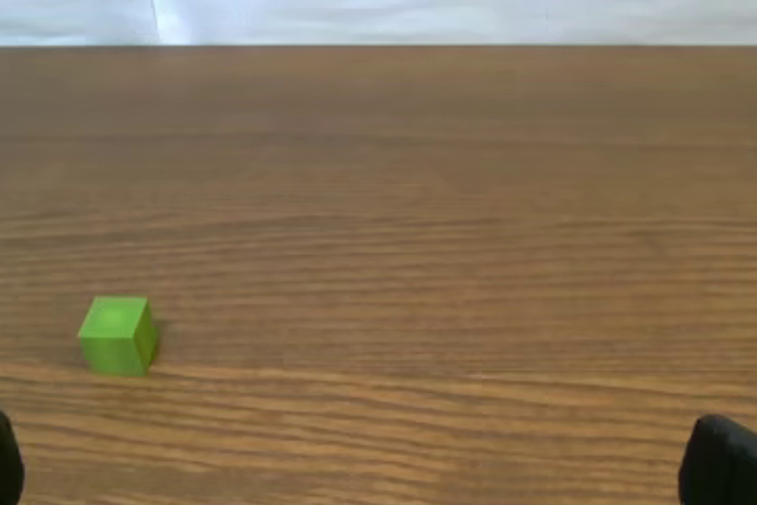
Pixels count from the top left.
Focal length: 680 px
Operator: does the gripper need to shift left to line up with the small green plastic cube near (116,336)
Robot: Yes.
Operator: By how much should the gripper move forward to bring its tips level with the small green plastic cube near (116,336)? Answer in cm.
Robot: 18.1 centimetres.
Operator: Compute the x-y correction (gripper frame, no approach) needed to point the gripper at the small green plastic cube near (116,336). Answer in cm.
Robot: 11.0 centimetres to the left, then 11.3 centimetres down.
